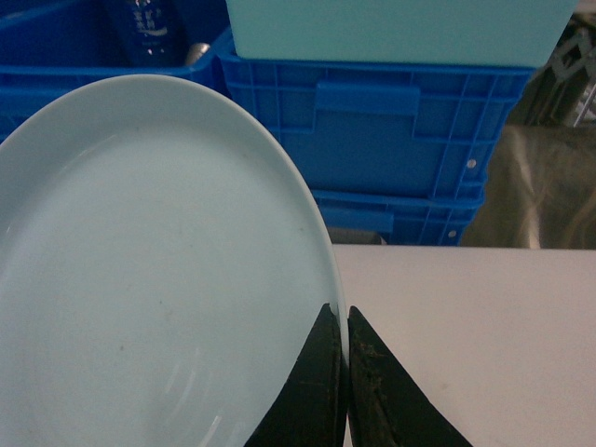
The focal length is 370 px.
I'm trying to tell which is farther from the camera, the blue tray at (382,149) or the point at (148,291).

The blue tray at (382,149).

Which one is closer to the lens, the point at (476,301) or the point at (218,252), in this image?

The point at (218,252).

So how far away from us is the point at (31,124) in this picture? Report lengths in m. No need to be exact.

About 0.13 m.

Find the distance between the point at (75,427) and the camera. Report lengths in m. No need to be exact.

About 0.13 m.

